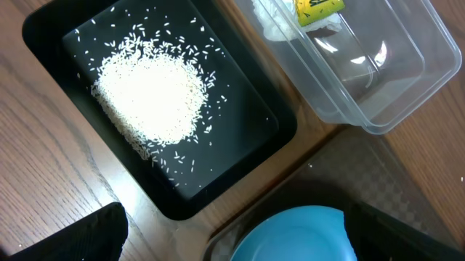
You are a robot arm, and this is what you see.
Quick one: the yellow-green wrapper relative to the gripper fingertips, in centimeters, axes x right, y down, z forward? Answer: (9.6, -17.7, 18.3)
